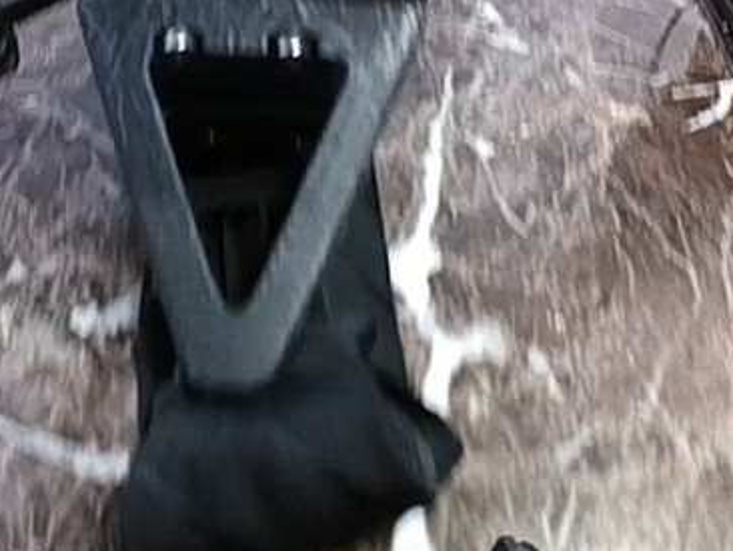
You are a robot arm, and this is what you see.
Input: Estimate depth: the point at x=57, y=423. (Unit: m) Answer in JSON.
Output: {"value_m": 0.123}
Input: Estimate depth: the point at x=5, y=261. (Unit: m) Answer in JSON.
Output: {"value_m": 0.151}
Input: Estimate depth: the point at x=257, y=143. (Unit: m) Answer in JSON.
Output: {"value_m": 0.147}
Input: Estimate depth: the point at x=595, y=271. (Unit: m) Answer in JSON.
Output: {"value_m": 0.168}
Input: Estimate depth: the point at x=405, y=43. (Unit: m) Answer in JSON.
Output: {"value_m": 0.122}
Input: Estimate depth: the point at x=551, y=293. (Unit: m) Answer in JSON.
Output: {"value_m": 0.162}
